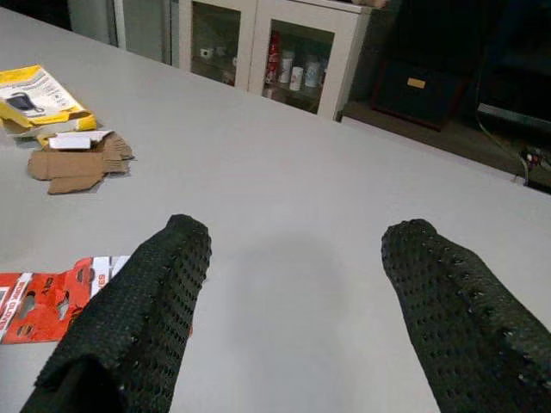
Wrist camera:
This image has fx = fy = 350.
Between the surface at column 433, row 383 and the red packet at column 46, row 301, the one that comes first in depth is the surface at column 433, row 383.
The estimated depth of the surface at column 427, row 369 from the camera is 7.9 cm.
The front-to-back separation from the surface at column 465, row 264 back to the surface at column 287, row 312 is 17.9 cm.
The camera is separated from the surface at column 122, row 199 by 34.4 cm.
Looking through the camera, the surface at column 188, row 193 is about 36.8 cm away.
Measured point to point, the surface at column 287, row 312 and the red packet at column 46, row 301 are 16.6 cm apart.
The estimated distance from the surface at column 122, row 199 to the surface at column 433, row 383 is 33.0 cm.
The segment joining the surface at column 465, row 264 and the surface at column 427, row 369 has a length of 2.7 cm.
